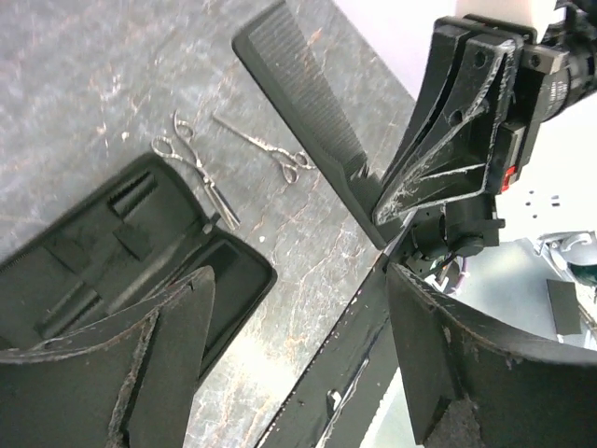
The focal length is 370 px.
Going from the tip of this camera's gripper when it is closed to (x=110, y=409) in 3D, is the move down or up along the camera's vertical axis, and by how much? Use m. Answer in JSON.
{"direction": "down", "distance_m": 0.017}

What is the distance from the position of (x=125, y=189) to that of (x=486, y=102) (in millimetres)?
325

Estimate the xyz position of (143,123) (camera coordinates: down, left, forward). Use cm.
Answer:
(-12.3, 19.4, 43.9)

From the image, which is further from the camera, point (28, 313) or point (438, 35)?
point (28, 313)

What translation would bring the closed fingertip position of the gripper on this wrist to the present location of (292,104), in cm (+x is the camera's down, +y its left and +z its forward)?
(-7.5, 0.4, 2.2)

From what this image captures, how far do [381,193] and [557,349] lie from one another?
18.1 cm

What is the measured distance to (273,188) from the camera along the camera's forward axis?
50.6 centimetres

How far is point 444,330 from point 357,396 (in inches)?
17.03

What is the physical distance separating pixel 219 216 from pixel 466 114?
1.043 ft

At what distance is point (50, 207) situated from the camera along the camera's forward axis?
36.6 cm

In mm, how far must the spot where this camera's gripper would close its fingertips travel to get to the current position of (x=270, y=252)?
328

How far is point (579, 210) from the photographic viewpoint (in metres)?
0.44

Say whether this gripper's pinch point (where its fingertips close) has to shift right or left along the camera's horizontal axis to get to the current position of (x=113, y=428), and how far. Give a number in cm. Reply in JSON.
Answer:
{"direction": "left", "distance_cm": 3.6}

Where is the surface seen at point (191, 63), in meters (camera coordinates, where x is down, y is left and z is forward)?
(-0.222, 0.154, 0.498)

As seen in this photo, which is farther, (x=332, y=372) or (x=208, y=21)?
(x=208, y=21)

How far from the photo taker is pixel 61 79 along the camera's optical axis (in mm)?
406

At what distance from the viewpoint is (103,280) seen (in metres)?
0.35

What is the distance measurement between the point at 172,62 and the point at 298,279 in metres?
0.33

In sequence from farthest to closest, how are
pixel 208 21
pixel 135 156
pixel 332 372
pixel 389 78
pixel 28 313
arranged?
pixel 389 78 > pixel 208 21 > pixel 332 372 > pixel 135 156 > pixel 28 313

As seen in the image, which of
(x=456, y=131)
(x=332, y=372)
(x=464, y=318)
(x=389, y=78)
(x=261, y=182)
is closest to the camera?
(x=464, y=318)

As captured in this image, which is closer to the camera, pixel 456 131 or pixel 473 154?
pixel 456 131

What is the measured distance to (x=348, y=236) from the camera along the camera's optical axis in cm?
54.6

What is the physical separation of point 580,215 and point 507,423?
480 mm

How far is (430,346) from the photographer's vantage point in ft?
0.32

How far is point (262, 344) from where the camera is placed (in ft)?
1.43

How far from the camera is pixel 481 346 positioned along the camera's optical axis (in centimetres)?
7.0

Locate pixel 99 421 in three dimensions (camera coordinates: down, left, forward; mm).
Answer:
(37, 38, 67)
